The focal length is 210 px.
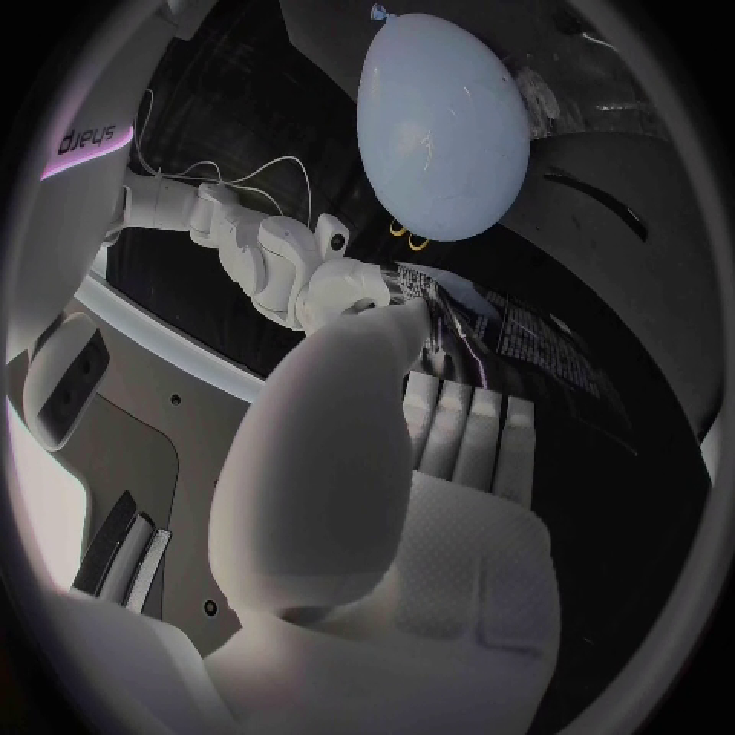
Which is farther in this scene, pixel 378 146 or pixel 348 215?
pixel 348 215

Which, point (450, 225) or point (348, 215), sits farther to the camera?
point (348, 215)

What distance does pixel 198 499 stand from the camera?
2.945 feet

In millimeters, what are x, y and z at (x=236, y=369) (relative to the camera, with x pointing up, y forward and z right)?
(-3, 1498, -1098)

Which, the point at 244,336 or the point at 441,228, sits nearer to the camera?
the point at 441,228

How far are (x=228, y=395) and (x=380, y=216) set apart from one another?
56.86 inches

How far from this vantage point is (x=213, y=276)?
1055 mm

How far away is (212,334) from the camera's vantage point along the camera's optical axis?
1.317 meters

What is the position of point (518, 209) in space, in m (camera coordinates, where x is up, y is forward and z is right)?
(0.211, 0.249, 0.242)

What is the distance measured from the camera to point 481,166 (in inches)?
4.59

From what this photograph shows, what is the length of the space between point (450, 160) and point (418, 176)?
3.0 cm

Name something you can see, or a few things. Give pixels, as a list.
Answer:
- packet (498, 325)

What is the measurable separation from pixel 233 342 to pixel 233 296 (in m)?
0.349

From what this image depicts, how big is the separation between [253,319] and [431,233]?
4.796 ft

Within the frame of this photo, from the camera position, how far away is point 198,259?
0.962 meters

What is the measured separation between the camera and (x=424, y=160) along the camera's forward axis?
129 millimetres

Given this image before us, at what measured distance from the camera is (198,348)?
1293mm

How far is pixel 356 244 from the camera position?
1.129 metres
